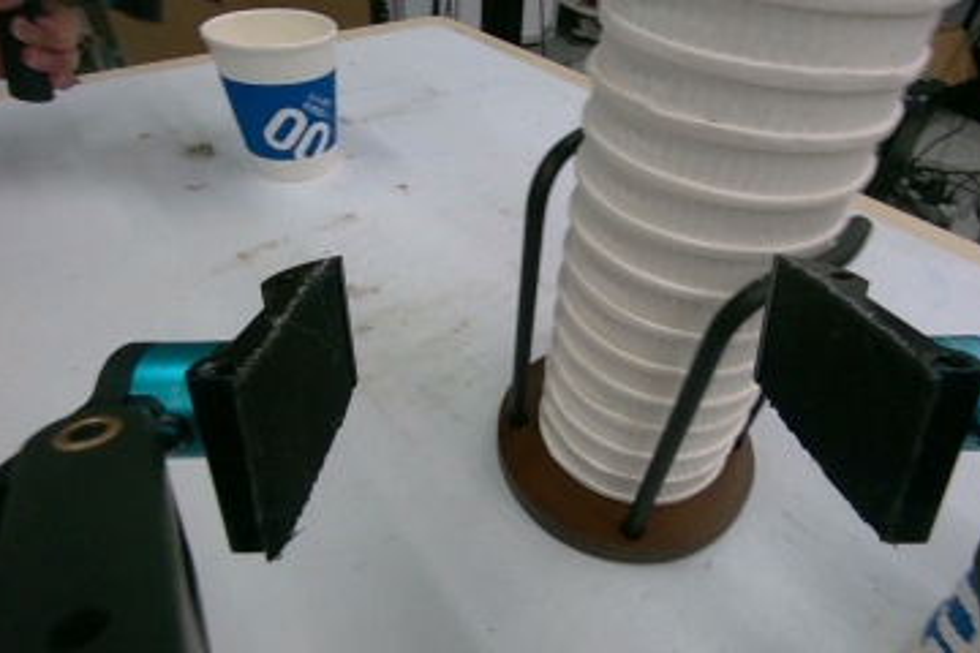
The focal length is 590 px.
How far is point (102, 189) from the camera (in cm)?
38.4
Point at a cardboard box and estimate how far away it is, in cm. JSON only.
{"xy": [153, 42], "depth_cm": 166.8}
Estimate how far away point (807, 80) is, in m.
0.119
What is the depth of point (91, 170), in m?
0.400
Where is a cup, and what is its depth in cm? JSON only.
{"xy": [281, 74], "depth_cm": 35.2}
